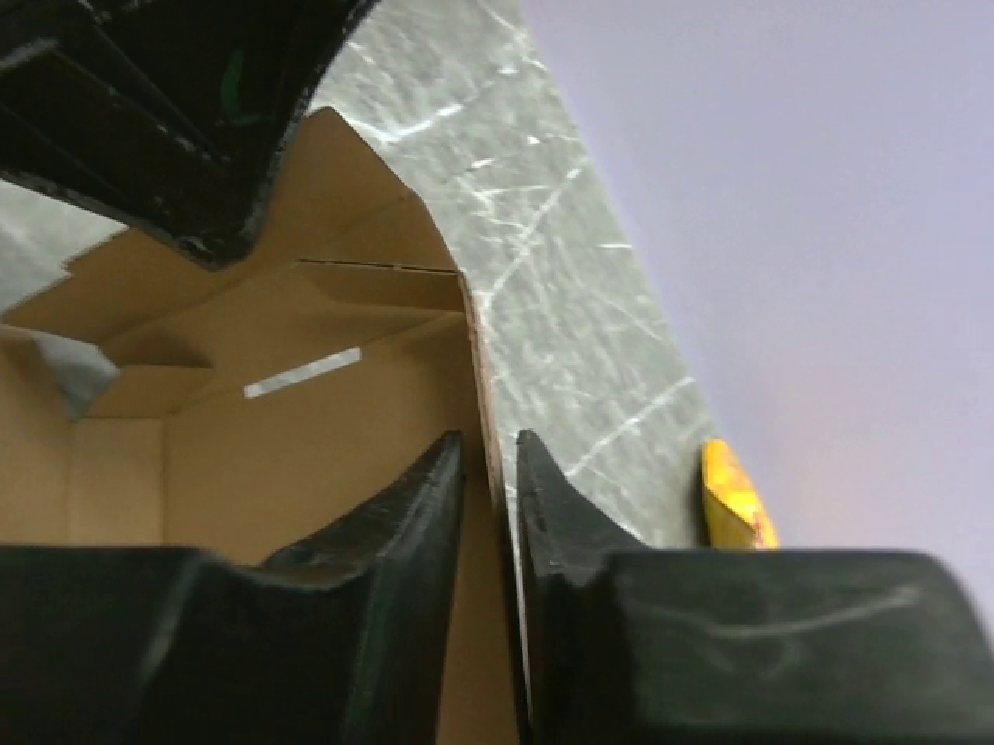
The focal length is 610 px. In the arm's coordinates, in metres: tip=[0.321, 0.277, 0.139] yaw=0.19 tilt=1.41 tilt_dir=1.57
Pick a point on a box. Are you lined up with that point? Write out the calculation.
Box: pixel (208, 453)
Spot straight below the gripper: (468, 450)
Gap right in the image ≈ -0.026 m
Gap up in the image ≈ 0.012 m
Image right, in the arm's axes = (cos(yaw), sin(yaw)) = (cos(0.19), sin(0.19)) = (0.982, 0.189)
Image up, in the arm's axes = (-sin(yaw), cos(yaw)) = (-0.189, 0.982)
Move = gap right × image right + gap up × image up = -0.026 × (0.982, 0.189) + 0.012 × (-0.189, 0.982) = (-0.028, 0.007) m
Goal = tip + move = (0.321, 0.277) + (-0.028, 0.007) = (0.293, 0.284) m
Length of the move = √((-0.028)² + 0.007²) = 0.029 m
Lined up (within 0.02 m)? 0.029 ≥ 0.02, so no
